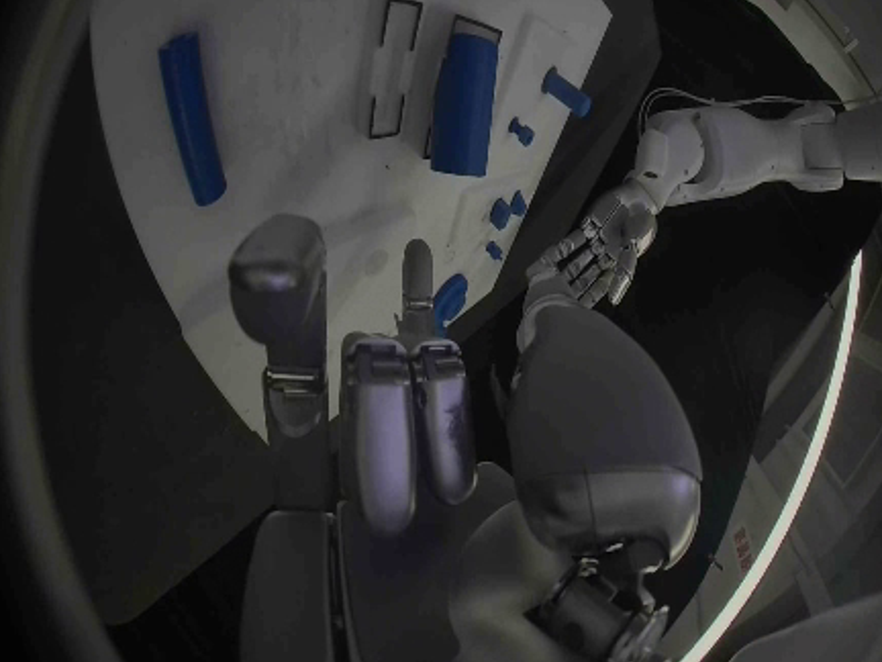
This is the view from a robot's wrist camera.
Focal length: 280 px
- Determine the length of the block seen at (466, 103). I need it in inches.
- 2.7 in
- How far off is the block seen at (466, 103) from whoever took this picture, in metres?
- 0.125 m
